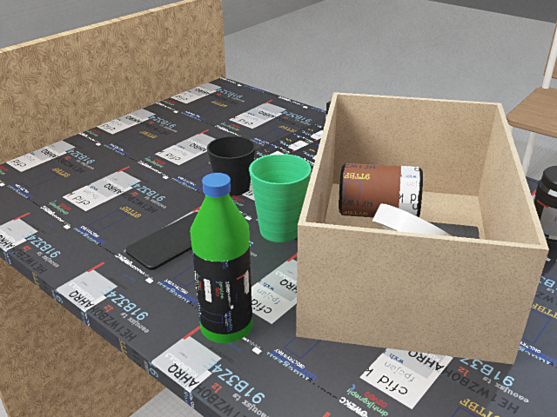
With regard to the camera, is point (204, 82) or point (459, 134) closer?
point (459, 134)

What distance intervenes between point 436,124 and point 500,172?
0.493ft

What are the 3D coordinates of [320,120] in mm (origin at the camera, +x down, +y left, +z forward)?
(-189, -90, 1273)

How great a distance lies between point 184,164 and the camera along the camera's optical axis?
3.652 ft

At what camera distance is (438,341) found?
0.71m

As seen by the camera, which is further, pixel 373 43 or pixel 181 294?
pixel 373 43

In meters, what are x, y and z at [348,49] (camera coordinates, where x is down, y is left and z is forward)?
(-1.158, -0.511, 4.346)

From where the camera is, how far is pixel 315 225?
0.65 m

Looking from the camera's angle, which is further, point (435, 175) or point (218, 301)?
point (435, 175)

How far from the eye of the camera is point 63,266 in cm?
86.2

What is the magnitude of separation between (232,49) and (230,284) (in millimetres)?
3889

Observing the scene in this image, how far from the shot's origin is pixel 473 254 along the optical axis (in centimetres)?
63.0

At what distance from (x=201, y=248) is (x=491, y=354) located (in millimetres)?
361

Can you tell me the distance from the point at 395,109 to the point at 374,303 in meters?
0.38

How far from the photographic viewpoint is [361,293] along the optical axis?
0.69 m

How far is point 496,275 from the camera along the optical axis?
640 millimetres

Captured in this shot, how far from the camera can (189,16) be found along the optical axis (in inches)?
52.71
